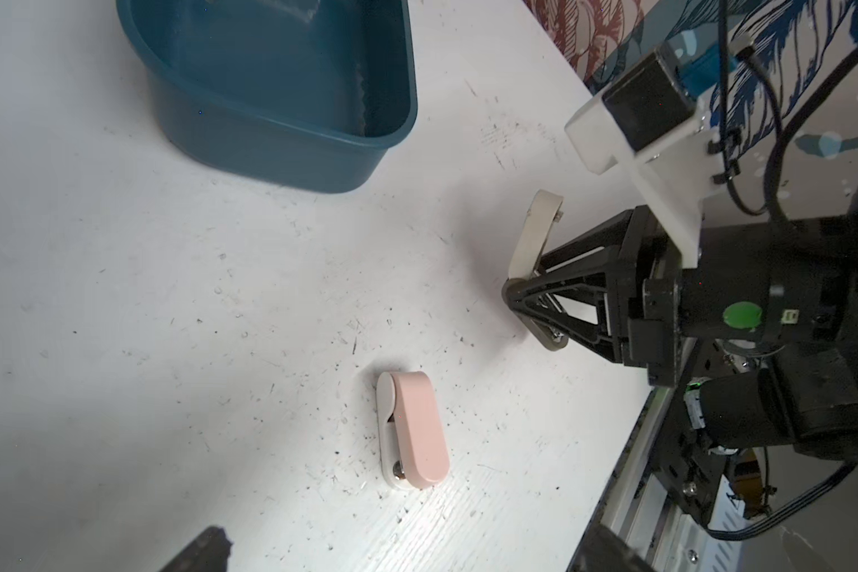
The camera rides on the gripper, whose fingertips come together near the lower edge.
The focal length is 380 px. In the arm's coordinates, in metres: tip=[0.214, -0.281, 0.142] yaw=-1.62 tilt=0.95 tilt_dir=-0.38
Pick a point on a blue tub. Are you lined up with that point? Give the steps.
Blue tub: at (284, 87)
Where the gripper would land if it went straight down: (296, 525)
Gap right in the image: about -0.041 m
Gap up in the image: about 0.282 m
Image right, in the arm's axes = (cos(yaw), sin(yaw)) = (cos(-1.62), sin(-1.62)) = (-0.049, -0.999)
Image up, in the arm's axes = (-sin(yaw), cos(yaw)) = (0.999, -0.049)
Move = gap right * image right + gap up * image up = -0.041 * (-0.049, -0.999) + 0.282 * (0.999, -0.049) = (0.284, 0.027) m
Goal = tip + move = (0.214, -0.281) + (0.284, 0.027) = (0.498, -0.254) m
Distance to move = sqrt(0.284^2 + 0.027^2) = 0.285 m
Lined up (within 0.02 m)? 0.285 >= 0.02, so no
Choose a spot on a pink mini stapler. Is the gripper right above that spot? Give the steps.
Pink mini stapler: at (415, 458)
Where the gripper would land if it went straight down: (296, 525)
Gap right in the image: about 0.052 m
Gap up in the image: about 0.031 m
Image right, in the arm's axes = (cos(yaw), sin(yaw)) = (cos(-1.62), sin(-1.62)) = (-0.049, -0.999)
Image up, in the arm's axes = (-sin(yaw), cos(yaw)) = (0.999, -0.049)
Move = gap right * image right + gap up * image up = 0.052 * (-0.049, -0.999) + 0.031 * (0.999, -0.049) = (0.028, -0.053) m
Goal = tip + move = (0.214, -0.281) + (0.028, -0.053) = (0.242, -0.334) m
Distance to move = sqrt(0.028^2 + (-0.053)^2) = 0.060 m
Lined up (within 0.02 m)? 0.060 >= 0.02, so no
